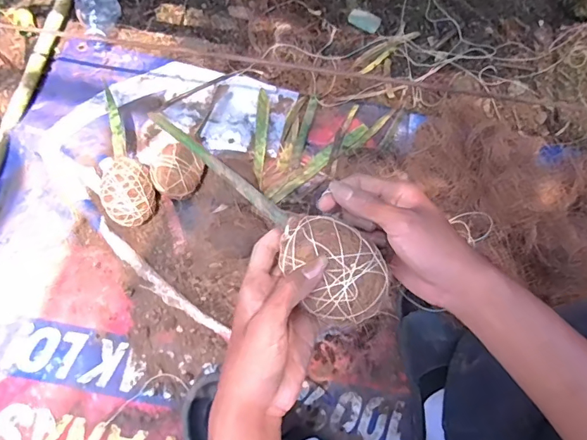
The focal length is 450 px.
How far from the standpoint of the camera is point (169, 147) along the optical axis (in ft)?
2.153

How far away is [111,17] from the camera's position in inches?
30.74

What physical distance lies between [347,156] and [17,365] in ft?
1.756

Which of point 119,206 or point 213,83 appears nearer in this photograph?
point 119,206

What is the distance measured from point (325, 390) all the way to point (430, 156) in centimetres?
34.8

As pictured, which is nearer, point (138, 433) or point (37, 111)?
point (138, 433)

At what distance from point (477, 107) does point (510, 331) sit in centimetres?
50.7

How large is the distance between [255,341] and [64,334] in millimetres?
459

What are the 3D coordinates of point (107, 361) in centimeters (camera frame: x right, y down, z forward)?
(-24.8, 18.8, 62.2)

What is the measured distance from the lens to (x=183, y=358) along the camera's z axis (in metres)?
0.619

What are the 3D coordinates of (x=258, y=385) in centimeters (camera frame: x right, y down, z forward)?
(-2.1, 10.5, 29.1)

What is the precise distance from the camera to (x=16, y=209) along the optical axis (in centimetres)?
69.0

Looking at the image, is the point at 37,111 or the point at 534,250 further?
the point at 37,111

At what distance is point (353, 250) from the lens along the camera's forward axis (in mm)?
311

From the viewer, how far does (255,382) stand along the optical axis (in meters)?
0.289

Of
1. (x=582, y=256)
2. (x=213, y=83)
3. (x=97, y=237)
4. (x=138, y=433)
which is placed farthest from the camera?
(x=213, y=83)

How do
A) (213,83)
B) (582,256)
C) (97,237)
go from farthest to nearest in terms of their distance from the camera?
1. (213,83)
2. (97,237)
3. (582,256)

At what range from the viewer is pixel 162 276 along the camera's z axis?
2.125 feet

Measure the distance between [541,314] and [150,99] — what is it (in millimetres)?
650

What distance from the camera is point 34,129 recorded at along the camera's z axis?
0.714 m

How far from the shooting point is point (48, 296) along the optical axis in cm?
65.2

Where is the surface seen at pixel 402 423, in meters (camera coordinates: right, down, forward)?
(0.145, 0.267, 0.593)

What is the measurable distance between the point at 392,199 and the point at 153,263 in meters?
0.426
